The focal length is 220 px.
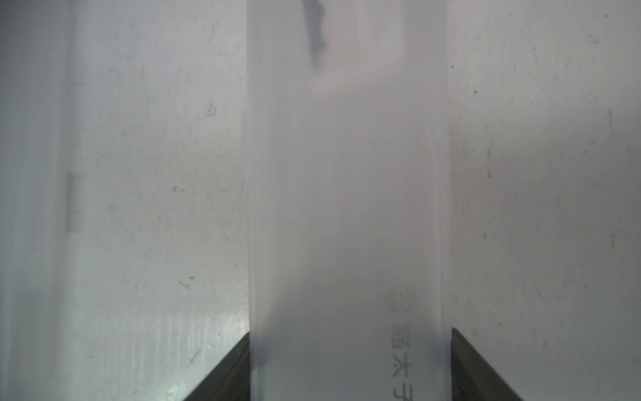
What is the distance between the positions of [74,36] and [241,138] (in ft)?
0.305

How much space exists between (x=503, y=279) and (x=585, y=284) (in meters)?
0.034

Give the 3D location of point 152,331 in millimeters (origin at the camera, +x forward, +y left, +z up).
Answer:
(105, 83, -55)

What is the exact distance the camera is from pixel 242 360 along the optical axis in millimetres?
79

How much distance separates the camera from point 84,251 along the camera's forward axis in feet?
0.350

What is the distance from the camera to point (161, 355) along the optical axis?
10.5 cm

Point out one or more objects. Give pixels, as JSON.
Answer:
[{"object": "frosted clear-white plastic pencil case", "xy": [346, 173]}]

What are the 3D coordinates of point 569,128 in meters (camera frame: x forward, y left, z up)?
(0.097, -0.104, 0.032)

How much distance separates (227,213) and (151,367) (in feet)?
0.250

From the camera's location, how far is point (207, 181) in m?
0.105

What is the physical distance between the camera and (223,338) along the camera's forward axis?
104 millimetres

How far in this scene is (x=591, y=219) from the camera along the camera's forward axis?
9.6cm

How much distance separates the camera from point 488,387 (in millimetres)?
60

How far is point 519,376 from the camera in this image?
9.6 cm

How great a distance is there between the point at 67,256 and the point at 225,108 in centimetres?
10.0
